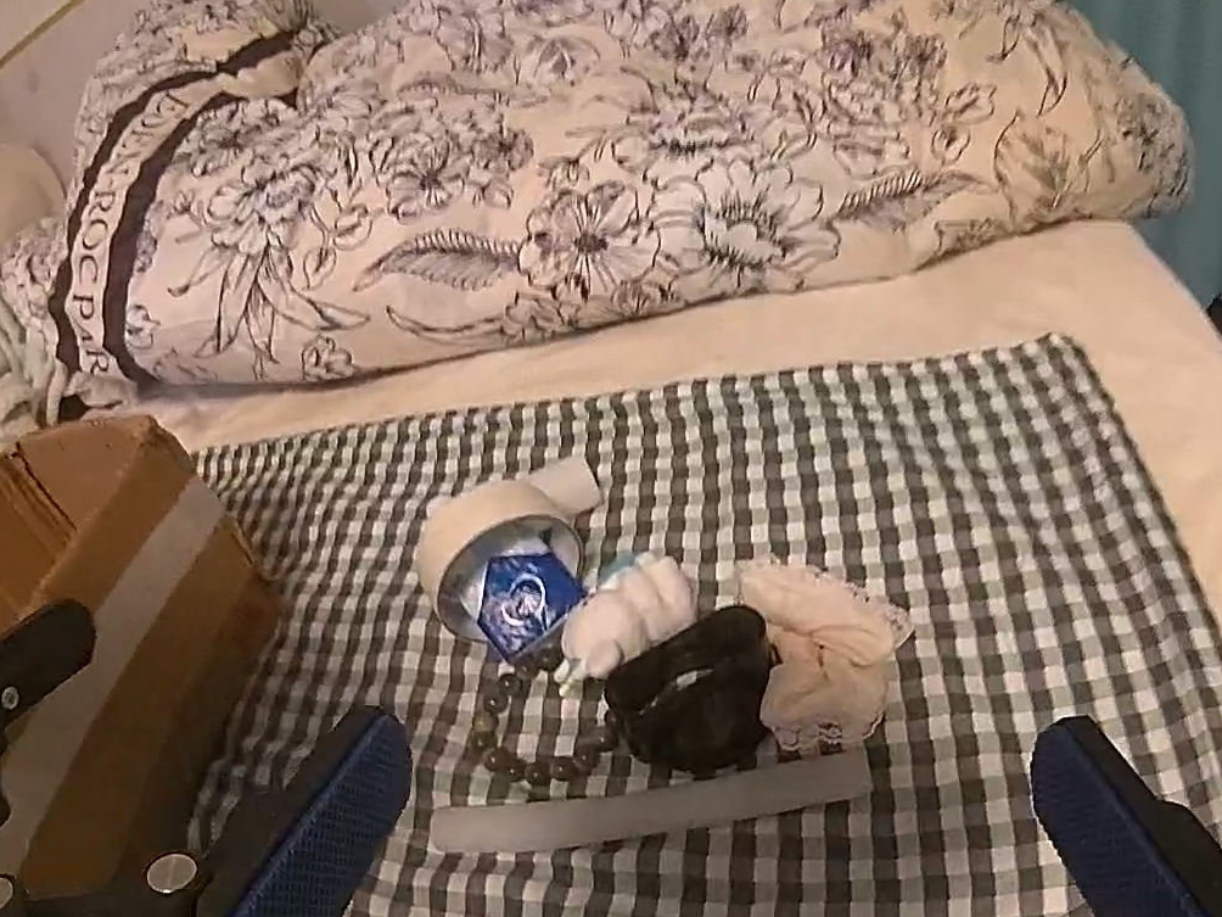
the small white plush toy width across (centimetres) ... 3.6
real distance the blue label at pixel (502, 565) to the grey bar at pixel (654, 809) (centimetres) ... 14.2
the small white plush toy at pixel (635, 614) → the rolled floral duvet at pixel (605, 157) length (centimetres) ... 36.9
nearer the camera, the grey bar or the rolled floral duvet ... grey bar
